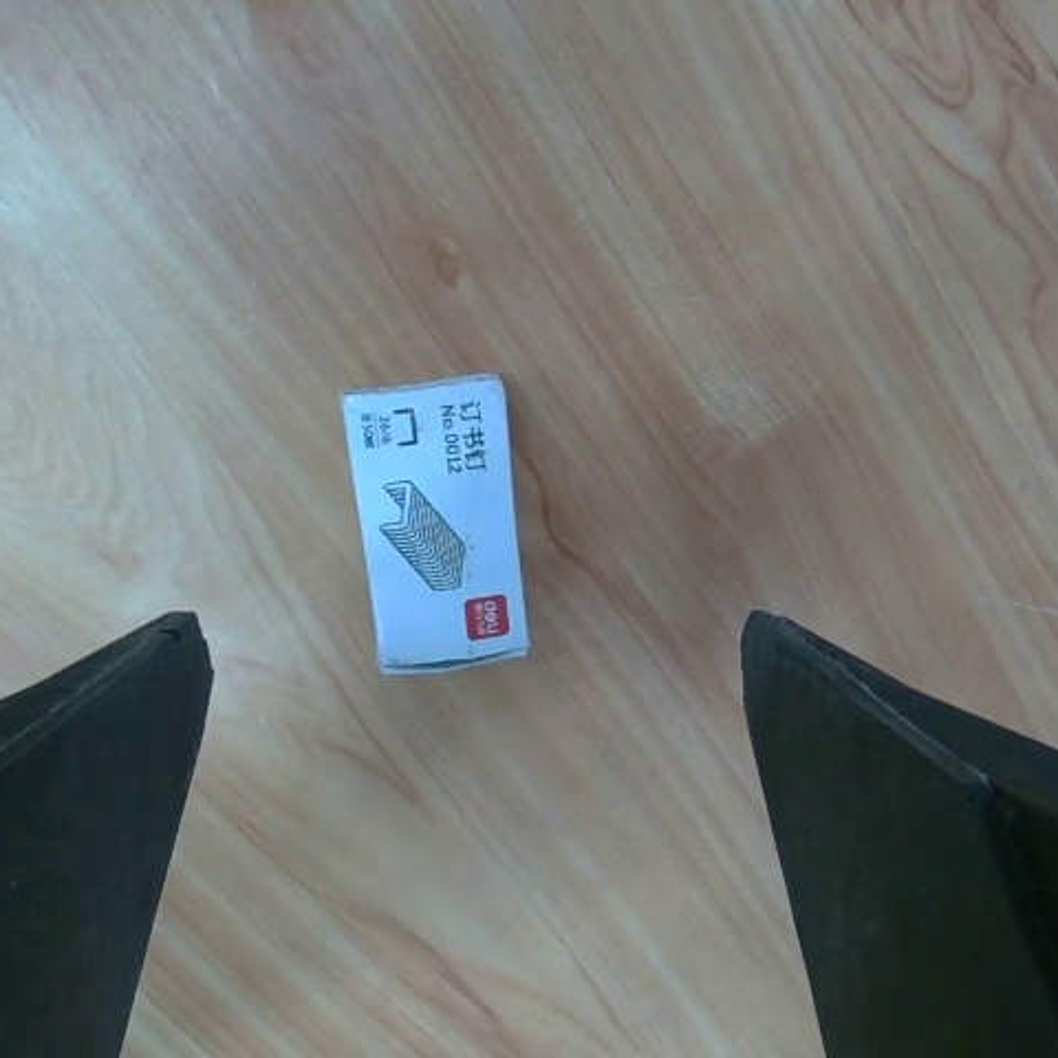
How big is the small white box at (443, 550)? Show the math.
True size ≈ 5.5 cm
Edges: (422, 384), (458, 666)
Apparent size = sqrt((458 - 422)^2 + (666 - 384)^2) = 284 px
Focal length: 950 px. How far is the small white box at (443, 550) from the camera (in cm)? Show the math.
Depth = focal length * true size / apparent size = 950 * 5.5 / 284 = 18.4 cm
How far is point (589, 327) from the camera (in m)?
0.191
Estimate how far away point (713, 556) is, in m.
0.205
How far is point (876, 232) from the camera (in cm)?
18.9
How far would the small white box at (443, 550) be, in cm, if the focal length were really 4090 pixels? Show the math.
Depth = focal length * true size / apparent size = 4090 * 5.5 / 284 = 79.2 cm
